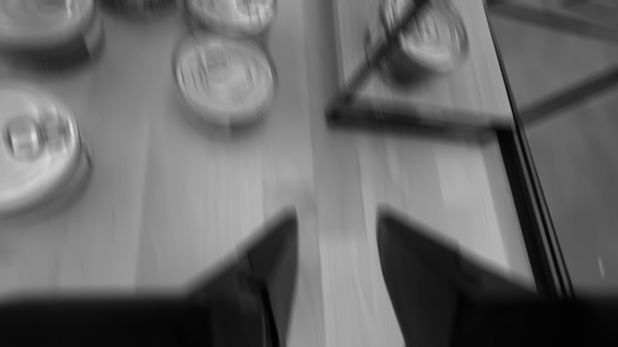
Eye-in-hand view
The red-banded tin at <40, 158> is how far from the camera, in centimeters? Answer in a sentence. It's 19.2cm away.
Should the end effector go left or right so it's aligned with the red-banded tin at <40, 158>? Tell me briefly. The red-banded tin at <40, 158>? left.
